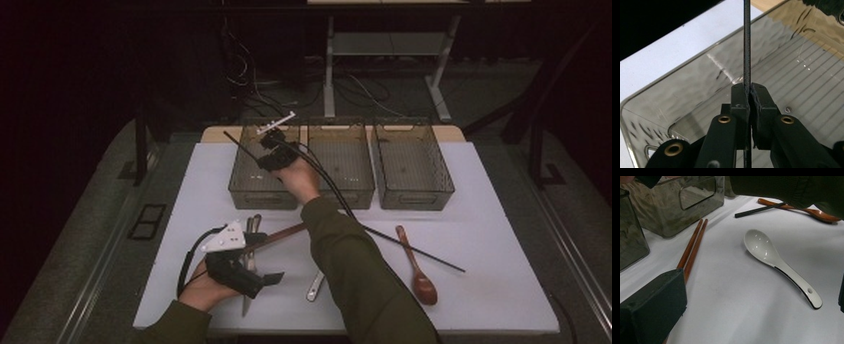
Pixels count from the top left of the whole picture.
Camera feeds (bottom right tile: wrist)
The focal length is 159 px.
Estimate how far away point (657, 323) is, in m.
0.07
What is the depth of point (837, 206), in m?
0.18
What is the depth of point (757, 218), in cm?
30.0
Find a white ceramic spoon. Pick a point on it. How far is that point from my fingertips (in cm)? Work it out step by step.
Where the fingertips would meet: at (762, 274), depth ≈ 11.4 cm
White ceramic spoon: at (775, 261), depth ≈ 20.7 cm
Forward = object depth − fingertip depth = 20.7 − 11.4 = 9.3 cm
Right of the fingertips ≈ 2.6 cm
Down from the fingertips ≈ -1.0 cm
Straight-line distance = √(forward² + right² + down²) = √(9.3² + 2.6² + (-1.0)²) = 9.7 cm
